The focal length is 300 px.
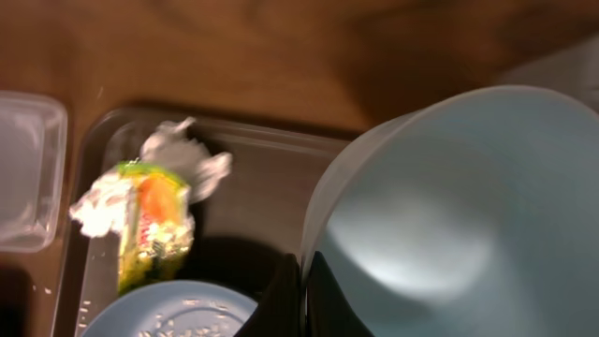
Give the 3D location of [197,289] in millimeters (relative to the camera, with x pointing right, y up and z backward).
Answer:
(-84, -103, -253)

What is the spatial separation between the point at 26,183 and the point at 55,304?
4.59 inches

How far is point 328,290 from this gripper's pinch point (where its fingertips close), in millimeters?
29

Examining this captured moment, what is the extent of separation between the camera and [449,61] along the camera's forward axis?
0.286 metres

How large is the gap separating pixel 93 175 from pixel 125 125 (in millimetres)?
56

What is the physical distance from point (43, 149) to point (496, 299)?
1.196 ft

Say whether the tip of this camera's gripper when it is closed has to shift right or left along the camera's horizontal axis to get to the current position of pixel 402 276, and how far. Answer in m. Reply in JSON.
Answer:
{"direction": "right", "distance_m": 0.050}

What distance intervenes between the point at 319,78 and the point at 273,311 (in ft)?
0.836

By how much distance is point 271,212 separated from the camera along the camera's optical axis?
0.283 metres

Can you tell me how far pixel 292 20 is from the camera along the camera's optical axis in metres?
0.288

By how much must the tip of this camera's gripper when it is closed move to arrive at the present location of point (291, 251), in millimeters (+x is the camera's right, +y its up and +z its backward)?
(-5, -44, -188)

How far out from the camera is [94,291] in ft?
0.930

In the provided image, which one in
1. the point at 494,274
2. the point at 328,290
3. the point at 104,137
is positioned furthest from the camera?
the point at 104,137

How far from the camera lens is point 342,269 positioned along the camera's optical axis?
138mm

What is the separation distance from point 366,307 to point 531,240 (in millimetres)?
75

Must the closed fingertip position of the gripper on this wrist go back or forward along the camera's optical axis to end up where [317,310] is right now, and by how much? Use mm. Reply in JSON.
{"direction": "back", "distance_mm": 34}

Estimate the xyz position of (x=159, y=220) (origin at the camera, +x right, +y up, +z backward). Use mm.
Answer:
(-116, -45, -256)

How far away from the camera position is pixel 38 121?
282 millimetres

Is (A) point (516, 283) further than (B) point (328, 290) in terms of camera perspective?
Yes

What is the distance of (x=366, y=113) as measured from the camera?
287mm

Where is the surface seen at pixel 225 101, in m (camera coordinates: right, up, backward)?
(-0.068, 0.062, -0.287)

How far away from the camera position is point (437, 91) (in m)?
0.286

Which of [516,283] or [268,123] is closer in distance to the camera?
[516,283]

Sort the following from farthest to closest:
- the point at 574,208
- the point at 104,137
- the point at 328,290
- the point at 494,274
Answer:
the point at 104,137
the point at 494,274
the point at 574,208
the point at 328,290

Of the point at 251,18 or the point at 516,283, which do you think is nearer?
the point at 516,283

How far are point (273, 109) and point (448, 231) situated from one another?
0.193 meters

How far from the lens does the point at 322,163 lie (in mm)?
283
